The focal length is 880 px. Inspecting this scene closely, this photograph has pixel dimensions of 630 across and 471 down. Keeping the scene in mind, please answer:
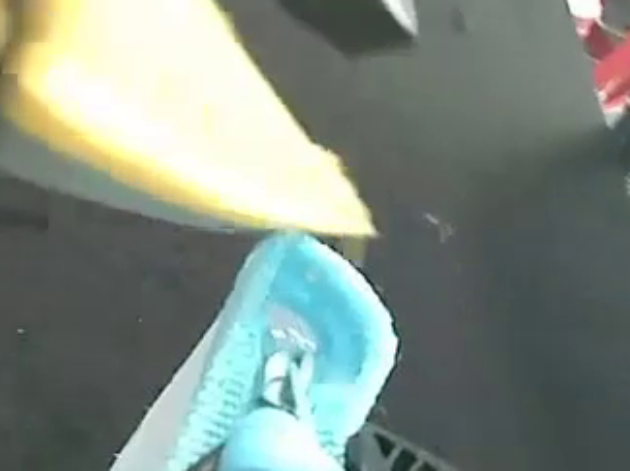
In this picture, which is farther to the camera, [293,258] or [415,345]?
[415,345]

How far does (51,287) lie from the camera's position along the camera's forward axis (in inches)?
12.43

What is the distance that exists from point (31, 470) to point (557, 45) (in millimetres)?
426

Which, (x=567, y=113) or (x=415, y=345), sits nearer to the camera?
(x=415, y=345)

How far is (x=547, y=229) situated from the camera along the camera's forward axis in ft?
1.572

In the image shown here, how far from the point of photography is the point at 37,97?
0.074 metres

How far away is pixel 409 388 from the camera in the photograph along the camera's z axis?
14.90 inches

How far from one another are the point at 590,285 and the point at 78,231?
282 mm

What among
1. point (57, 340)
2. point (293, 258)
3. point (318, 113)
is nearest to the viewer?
point (293, 258)

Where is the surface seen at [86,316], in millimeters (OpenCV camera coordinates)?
(-81, 29, 318)

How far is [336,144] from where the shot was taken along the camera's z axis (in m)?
0.421

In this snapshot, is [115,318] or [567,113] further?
[567,113]

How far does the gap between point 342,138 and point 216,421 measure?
1.015ft

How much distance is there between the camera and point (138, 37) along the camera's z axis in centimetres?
8.0

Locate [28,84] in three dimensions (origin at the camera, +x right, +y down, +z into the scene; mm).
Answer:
(-22, -12, 72)

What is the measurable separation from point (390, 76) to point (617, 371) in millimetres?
197

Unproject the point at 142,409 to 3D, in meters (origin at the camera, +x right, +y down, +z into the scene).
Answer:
(-0.061, 0.062, 0.315)

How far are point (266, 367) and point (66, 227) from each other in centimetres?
21.6

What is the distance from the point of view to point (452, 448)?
37.6cm

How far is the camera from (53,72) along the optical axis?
0.073 meters

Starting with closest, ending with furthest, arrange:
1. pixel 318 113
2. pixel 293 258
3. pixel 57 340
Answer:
pixel 293 258
pixel 57 340
pixel 318 113

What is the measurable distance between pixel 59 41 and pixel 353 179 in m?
0.346

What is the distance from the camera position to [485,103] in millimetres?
500
